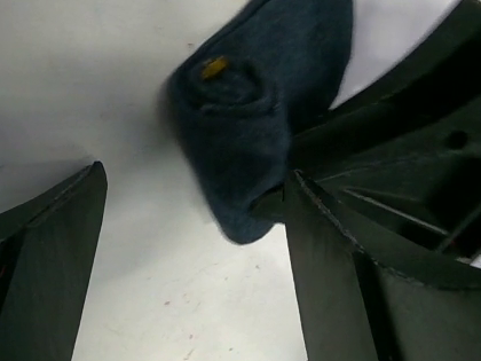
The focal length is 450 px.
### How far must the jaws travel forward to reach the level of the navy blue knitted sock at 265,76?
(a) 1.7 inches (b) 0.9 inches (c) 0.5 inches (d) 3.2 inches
(a)

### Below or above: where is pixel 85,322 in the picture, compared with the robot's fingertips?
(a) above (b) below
(b)

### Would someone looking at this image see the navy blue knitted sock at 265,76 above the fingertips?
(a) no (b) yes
(b)

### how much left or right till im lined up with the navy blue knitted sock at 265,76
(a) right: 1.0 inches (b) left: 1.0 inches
(a)

